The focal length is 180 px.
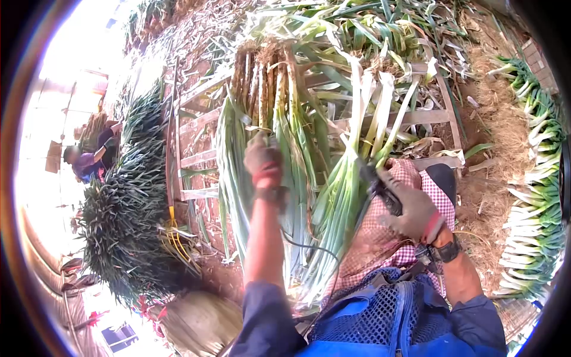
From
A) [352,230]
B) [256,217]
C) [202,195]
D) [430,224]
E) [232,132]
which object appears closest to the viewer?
[430,224]

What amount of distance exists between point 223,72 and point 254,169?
94.1 cm

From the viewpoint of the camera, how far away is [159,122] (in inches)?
43.53

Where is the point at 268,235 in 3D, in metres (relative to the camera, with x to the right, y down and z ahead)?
(-0.054, 0.102, 0.330)

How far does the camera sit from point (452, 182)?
0.332 meters

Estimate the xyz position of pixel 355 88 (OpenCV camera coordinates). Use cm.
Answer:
(17.0, -27.2, 46.3)

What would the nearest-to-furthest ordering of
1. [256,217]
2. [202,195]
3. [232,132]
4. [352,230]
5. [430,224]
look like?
1. [430,224]
2. [256,217]
3. [352,230]
4. [232,132]
5. [202,195]

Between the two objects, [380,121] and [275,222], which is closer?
[275,222]

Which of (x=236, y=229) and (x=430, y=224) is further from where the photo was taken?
(x=236, y=229)

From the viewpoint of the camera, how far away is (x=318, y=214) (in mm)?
524

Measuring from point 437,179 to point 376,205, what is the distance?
0.174 m

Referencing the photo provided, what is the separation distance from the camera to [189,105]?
2.690ft

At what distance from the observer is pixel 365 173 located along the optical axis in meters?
0.329

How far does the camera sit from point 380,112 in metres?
0.461

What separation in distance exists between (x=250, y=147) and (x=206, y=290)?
48.35 inches

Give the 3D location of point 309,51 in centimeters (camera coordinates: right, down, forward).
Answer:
(4.2, -45.0, 51.4)

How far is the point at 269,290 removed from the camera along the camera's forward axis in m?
0.255

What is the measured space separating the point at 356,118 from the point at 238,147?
1.162 feet

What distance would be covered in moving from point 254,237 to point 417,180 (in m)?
0.408

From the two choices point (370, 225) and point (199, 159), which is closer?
point (370, 225)

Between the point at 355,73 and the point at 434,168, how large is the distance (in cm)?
35.2

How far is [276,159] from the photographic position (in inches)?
15.80

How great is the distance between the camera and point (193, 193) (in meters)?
0.706
